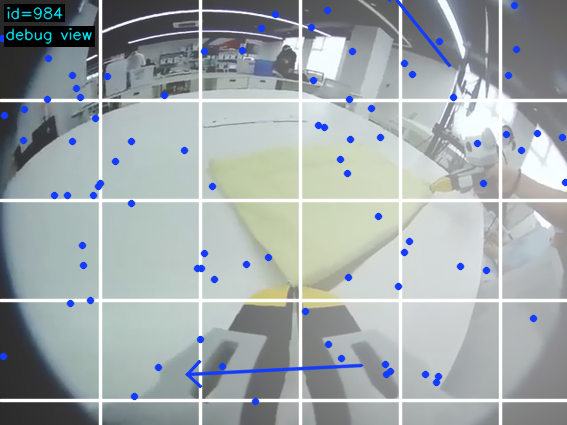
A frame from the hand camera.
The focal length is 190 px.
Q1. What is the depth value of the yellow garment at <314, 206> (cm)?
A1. 21.5

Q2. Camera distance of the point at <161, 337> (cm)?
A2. 8.7

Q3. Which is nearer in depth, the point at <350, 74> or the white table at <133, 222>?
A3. white table at <133, 222>

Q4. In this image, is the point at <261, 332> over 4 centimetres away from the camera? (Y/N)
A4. Y

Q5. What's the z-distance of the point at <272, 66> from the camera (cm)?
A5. 202.4

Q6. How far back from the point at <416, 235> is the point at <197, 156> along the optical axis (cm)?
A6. 4.3

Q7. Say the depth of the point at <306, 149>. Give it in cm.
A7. 33.8

